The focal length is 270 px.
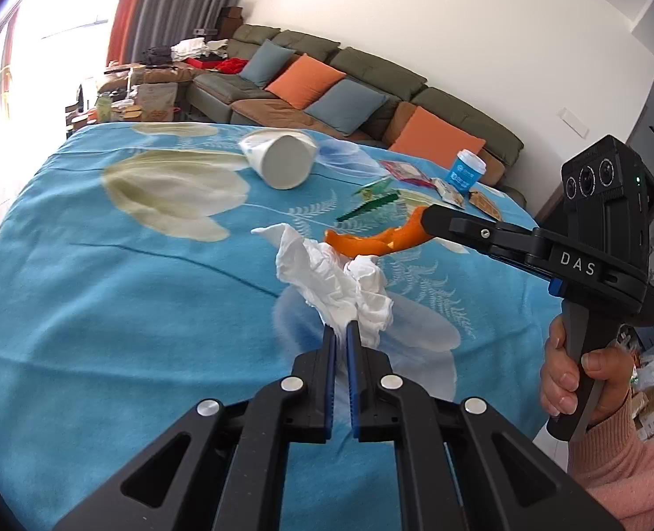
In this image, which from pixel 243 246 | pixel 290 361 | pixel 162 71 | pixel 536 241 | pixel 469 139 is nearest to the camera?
pixel 536 241

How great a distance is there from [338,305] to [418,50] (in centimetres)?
196.7

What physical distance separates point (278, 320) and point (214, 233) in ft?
0.273

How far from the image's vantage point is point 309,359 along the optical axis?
9.3 cm

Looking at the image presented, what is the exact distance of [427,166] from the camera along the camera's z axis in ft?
1.484

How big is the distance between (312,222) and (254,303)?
0.331 feet

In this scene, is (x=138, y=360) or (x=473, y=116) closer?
(x=138, y=360)

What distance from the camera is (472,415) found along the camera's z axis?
58mm

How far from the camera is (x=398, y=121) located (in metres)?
1.358

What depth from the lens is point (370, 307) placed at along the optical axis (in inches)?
5.34

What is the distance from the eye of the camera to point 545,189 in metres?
1.237

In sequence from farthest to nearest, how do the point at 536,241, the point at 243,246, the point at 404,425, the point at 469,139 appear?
the point at 469,139 → the point at 243,246 → the point at 536,241 → the point at 404,425

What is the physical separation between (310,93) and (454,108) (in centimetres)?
90.3

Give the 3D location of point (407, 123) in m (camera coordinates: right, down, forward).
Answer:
(0.437, -0.785, 1.308)

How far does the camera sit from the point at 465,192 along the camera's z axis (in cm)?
43.4

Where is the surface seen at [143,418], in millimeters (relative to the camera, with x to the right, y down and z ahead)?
(-88, 73, 92)

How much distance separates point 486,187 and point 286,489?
675mm

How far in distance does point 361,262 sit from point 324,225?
10.1 centimetres

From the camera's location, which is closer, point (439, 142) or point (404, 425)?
point (404, 425)

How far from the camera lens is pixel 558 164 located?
1.114 metres

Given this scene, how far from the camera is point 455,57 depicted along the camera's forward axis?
1.201 m

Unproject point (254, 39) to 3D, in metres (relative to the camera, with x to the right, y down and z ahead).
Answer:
(-0.706, -2.078, 1.796)

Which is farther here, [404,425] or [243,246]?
[243,246]
